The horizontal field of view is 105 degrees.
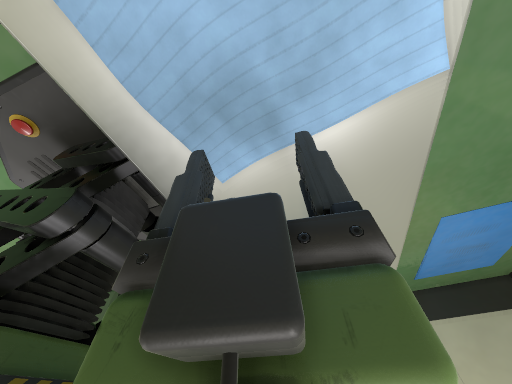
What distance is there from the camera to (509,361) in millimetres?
1343

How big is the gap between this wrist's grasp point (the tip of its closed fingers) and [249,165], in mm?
90

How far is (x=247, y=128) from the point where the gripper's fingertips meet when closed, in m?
0.072

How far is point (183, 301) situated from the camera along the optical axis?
0.039 m

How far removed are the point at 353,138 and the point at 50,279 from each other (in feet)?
1.431

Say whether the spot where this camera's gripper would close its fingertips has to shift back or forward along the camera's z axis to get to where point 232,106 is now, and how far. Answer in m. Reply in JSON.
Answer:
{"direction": "forward", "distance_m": 0.042}

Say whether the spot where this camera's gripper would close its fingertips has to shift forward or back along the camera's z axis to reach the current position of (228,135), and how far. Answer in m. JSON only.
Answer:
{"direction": "forward", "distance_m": 0.063}

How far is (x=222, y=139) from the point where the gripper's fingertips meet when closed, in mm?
80

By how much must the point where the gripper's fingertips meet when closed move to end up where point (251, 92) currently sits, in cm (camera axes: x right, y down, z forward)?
(-0.1, -6.8, 3.5)

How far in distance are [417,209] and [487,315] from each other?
139.3 centimetres

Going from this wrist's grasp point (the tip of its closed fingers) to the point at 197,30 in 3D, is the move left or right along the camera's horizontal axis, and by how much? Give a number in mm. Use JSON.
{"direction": "left", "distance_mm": 44}

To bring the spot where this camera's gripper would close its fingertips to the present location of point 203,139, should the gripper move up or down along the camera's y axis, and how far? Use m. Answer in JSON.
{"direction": "up", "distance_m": 0.030}

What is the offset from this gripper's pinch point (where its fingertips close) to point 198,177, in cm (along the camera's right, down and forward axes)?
(-3.3, 1.9, -3.0)

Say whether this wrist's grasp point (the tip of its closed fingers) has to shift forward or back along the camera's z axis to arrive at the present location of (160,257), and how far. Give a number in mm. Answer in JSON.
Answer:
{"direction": "back", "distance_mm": 82}

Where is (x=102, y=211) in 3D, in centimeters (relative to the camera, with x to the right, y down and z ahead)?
(-17.4, 2.2, 22.2)

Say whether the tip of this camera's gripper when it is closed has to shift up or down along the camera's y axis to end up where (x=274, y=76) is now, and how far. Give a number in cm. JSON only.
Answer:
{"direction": "up", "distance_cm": 7.9}

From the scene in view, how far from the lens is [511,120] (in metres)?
0.715

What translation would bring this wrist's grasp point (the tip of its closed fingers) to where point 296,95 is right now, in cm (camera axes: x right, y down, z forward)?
(4.4, -6.7, 3.9)

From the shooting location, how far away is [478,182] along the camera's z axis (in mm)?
915

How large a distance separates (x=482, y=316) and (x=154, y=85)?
2541 millimetres
